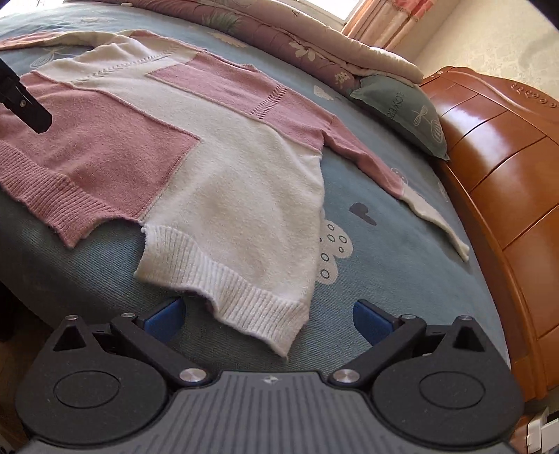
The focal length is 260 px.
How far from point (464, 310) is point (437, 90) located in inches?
54.44

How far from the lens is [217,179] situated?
21.8cm

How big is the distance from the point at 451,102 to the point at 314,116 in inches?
40.68

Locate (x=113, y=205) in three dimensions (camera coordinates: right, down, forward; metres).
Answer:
(-0.110, -0.024, 0.159)

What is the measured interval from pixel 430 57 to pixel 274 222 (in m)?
2.443

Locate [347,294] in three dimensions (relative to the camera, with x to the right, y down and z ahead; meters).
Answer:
(0.067, 0.048, 0.220)

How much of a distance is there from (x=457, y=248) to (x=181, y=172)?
1.635 feet

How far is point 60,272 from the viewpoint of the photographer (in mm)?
120

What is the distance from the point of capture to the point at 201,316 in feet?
0.491

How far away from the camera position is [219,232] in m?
0.190

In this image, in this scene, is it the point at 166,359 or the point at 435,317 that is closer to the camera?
the point at 166,359

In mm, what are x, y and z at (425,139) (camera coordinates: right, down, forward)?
(571, -372, 788)

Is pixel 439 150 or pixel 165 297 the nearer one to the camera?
pixel 165 297

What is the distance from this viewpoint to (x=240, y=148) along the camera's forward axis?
27.0 cm

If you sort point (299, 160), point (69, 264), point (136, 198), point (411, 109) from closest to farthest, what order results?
1. point (69, 264)
2. point (136, 198)
3. point (299, 160)
4. point (411, 109)

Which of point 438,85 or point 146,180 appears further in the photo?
point 438,85

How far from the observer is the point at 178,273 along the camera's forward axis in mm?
149

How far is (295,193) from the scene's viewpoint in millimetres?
255

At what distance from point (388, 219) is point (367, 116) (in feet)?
1.996

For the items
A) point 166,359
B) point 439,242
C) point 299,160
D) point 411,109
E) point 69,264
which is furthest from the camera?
point 411,109

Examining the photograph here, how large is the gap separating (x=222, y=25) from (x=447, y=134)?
1021 mm

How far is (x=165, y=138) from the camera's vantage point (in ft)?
0.731

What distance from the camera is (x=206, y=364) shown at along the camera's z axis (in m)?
0.136
